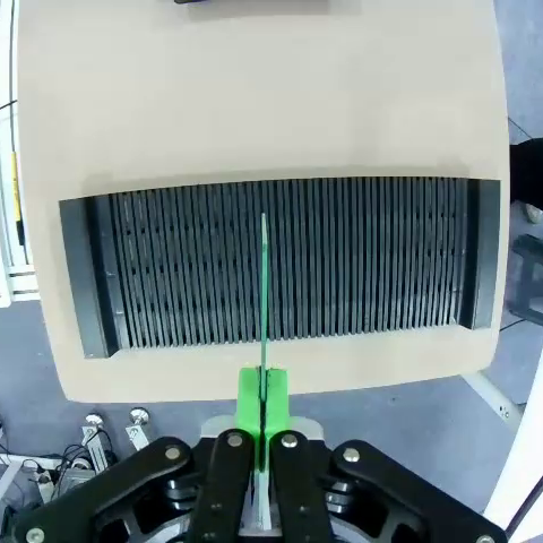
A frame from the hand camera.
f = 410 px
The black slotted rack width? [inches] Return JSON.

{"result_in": 7.0}

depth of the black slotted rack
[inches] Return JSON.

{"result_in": 17.1}

